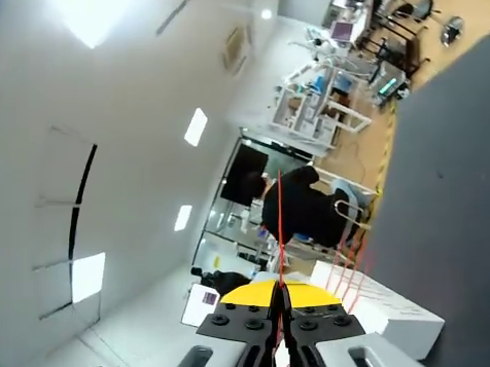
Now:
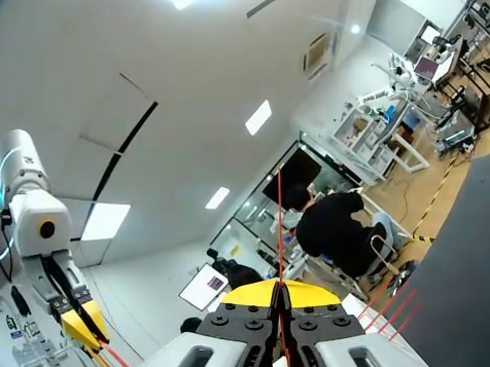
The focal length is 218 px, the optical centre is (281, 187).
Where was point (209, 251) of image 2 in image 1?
[193, 270]
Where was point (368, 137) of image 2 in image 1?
[305, 113]
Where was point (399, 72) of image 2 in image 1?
[319, 43]
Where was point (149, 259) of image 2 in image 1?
[141, 299]
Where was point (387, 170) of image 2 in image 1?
[334, 138]
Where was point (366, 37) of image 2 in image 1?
[279, 19]
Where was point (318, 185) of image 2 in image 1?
[272, 173]
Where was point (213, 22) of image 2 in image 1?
[128, 49]
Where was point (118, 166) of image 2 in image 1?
[80, 217]
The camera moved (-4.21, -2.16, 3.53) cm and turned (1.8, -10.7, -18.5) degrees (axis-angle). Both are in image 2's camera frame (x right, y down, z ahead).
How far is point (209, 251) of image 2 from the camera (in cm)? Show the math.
In image 1: (193, 270)
Lens distortion: too large to triangulate
Depth by eye ≈ 347.7 cm
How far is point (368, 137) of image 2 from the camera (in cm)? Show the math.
In image 1: (305, 113)
Lens distortion: too large to triangulate
Depth by eye ≈ 443.5 cm
